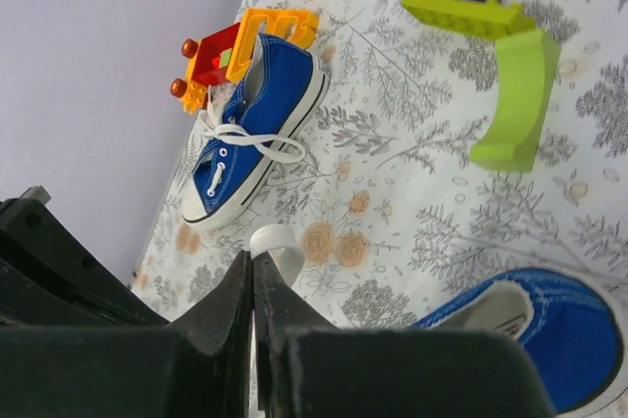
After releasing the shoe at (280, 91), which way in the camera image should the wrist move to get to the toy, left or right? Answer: Right
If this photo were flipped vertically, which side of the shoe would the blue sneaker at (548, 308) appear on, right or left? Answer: Right
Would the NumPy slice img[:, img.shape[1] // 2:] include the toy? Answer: Yes
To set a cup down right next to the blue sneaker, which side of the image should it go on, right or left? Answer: Right
